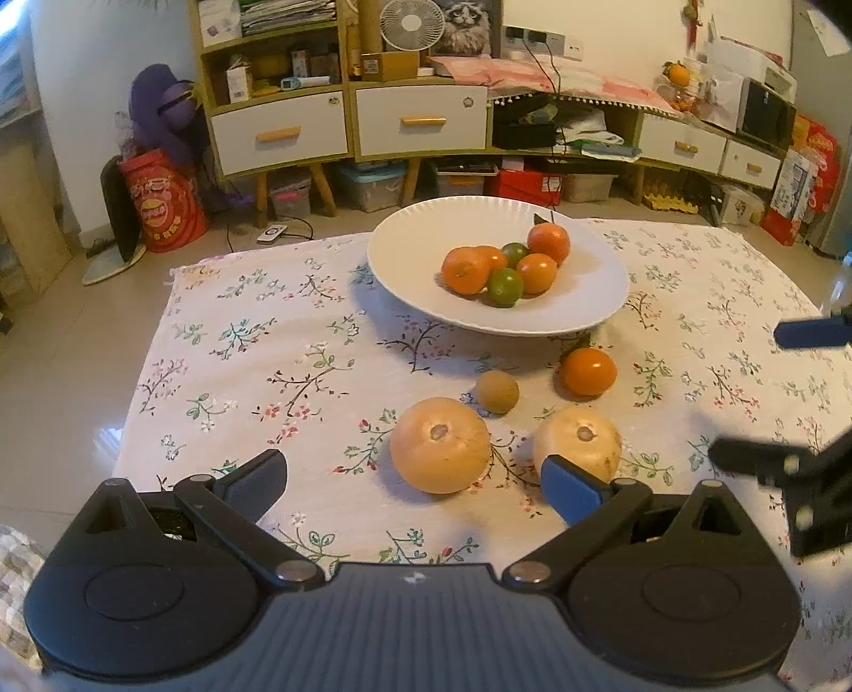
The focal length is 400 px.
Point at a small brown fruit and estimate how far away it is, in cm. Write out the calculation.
Location: (498, 391)
Edge pixels: (477, 379), (515, 404)
Size in the image = sqrt((515 - 477)^2 + (404 - 379)^2) = 45 px
Physical size ≈ 2.9 cm
Depth = focal length * physical size / size in the image = 400 * 2.9 / 45 = 25.8 cm
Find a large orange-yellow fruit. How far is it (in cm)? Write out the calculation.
Location: (440, 444)
Edge pixels: (400, 416), (480, 477)
Size in the image = sqrt((480 - 400)^2 + (477 - 416)^2) = 101 px
Physical size ≈ 5.1 cm
Depth = focal length * physical size / size in the image = 400 * 5.1 / 101 = 20.2 cm
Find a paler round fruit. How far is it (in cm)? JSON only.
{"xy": [577, 440], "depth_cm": 19.0}
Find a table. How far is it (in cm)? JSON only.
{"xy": [239, 340], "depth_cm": 28.8}
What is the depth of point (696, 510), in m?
0.068
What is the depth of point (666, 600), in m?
0.043
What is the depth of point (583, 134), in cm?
102.1
